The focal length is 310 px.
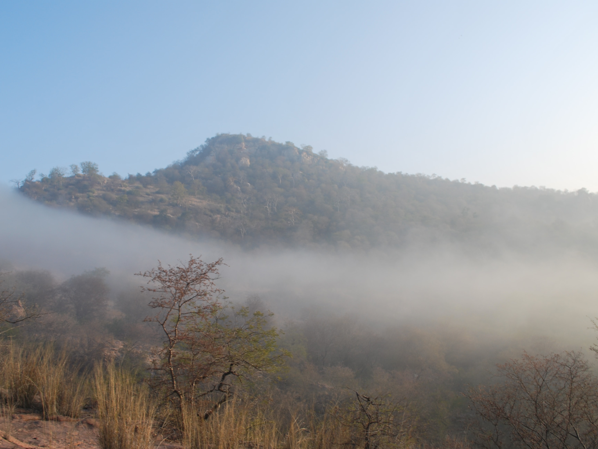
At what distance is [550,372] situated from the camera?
548 inches

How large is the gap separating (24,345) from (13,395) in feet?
9.11

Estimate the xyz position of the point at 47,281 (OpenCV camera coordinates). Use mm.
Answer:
(-28987, 6555, 34648)

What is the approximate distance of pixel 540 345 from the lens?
76.2ft

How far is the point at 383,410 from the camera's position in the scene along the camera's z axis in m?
5.76

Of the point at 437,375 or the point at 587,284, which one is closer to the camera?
the point at 437,375

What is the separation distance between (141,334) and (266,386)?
1837 centimetres

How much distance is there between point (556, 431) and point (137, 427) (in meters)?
12.0

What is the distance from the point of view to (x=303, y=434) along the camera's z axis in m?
6.01

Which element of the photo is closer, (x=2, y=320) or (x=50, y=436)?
(x=50, y=436)

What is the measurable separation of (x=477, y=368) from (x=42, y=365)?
26.3m

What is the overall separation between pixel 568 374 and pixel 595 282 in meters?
53.7

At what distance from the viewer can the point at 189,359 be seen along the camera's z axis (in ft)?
16.4

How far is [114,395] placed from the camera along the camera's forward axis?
323 centimetres

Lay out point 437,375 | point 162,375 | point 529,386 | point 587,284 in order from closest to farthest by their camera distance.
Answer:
point 162,375 < point 529,386 < point 437,375 < point 587,284

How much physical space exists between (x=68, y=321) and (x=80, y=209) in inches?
1991

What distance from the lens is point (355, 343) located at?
28331 mm

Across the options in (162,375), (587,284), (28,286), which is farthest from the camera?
(587,284)

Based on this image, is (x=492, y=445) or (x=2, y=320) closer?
(x=2, y=320)

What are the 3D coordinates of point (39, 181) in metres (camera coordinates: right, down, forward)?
(-64.15, -10.61, 74.09)

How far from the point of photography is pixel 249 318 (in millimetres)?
30851

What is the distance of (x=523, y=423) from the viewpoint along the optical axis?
30.5 ft

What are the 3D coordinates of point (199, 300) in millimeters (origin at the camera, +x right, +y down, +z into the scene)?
(-2171, 1647, 6574)
